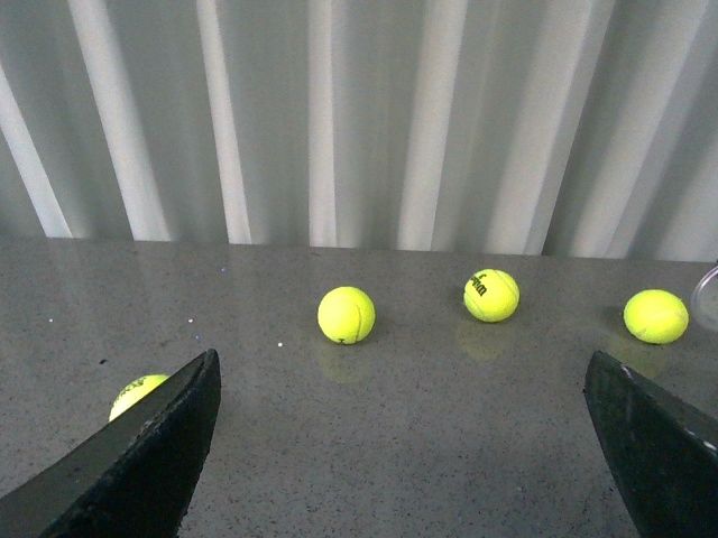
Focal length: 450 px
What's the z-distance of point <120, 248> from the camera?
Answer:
About 72.3 cm from the camera.
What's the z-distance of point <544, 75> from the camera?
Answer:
About 60.9 cm from the camera.
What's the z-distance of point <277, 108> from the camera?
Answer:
About 64.4 cm from the camera.
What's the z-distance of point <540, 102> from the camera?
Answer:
About 62.7 cm from the camera.
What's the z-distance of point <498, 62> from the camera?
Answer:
About 61.2 cm from the camera.
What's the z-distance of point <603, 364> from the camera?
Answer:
About 9.4 cm from the camera.
